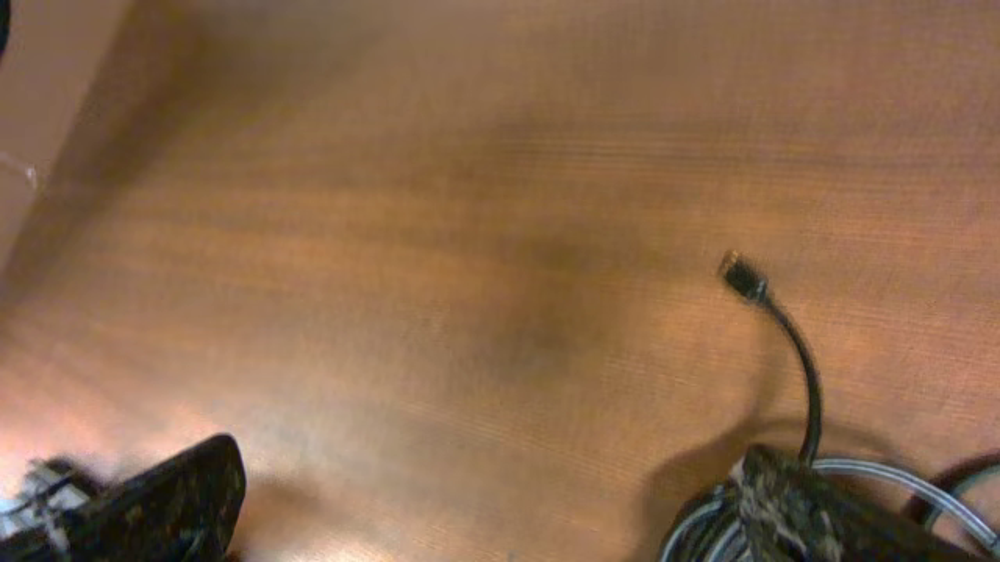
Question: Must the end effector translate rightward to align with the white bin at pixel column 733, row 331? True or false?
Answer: No white bin in view

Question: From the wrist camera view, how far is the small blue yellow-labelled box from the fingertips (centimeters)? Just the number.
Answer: Not visible

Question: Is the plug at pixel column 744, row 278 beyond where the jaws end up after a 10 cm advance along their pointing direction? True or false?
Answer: True

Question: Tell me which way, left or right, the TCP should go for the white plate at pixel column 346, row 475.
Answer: Not found

